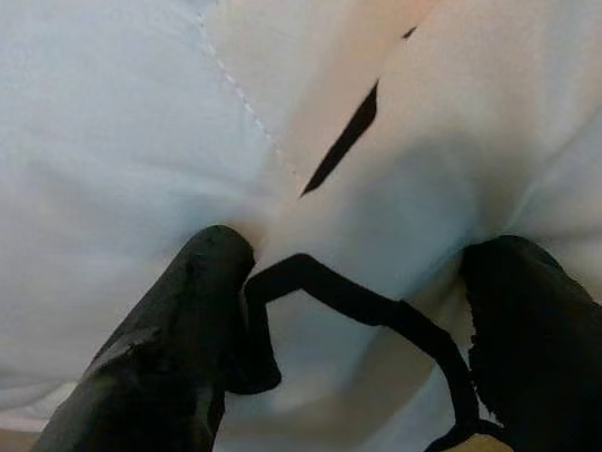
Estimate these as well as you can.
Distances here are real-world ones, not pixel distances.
Question: What distance separates pixel (170,187) from pixel (139,59)?
Answer: About 0.025 metres

Question: How far is pixel (63,274) from me, looking through this camera?
Answer: About 0.101 metres

Question: what depth is pixel (170,187) at
Answer: About 0.094 metres

Question: What's the depth to pixel (53,74)?
Answer: About 0.082 metres

Question: I'd like the distance from the camera to pixel (296,56).
Answer: About 0.082 metres

Question: Calculate the distance from pixel (296,56) to pixel (63,274).
Answer: About 0.068 metres

